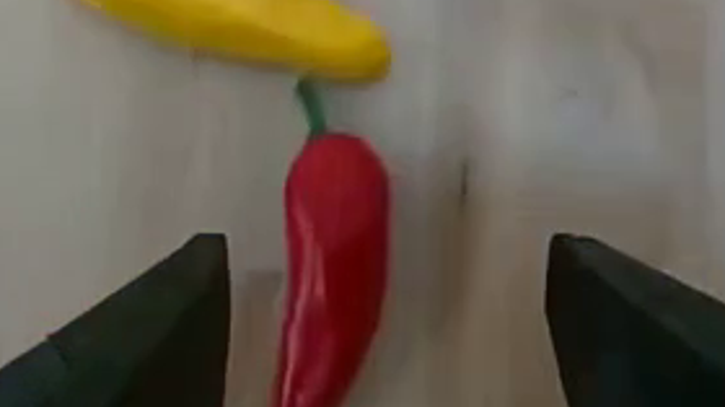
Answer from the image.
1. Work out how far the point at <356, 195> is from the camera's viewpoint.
Relative to the camera, the point at <356, 195> sits at a depth of 13.0 centimeters.
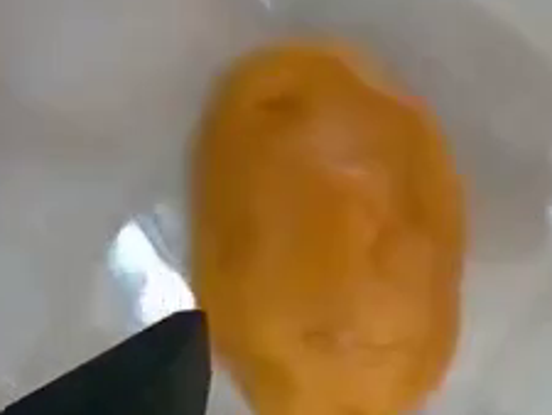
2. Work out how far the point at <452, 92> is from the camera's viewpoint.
Relative to the camera, the point at <452, 92> sits at a depth of 21.7 centimeters.
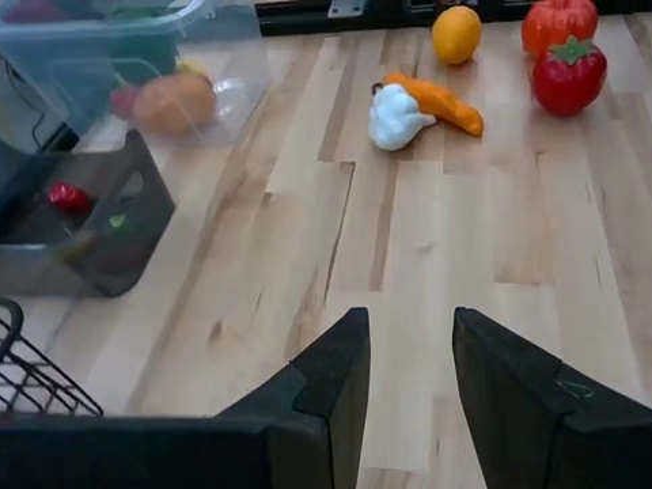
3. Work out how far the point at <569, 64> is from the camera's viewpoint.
Relative to the camera, the point at <569, 64> sits at a depth of 39.1 centimeters.
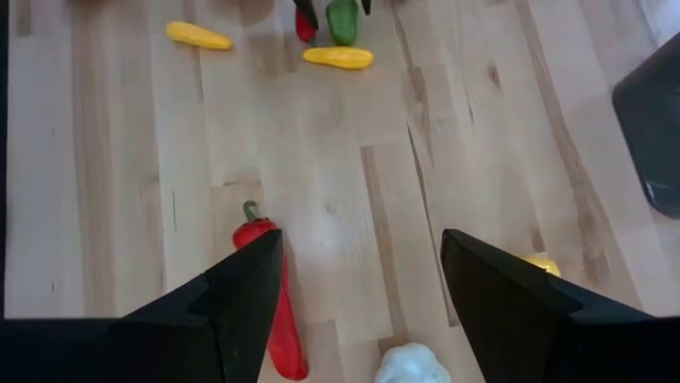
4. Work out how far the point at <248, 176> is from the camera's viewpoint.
Relative to the camera, the point at <248, 176> sits at a depth of 29.8 centimeters.
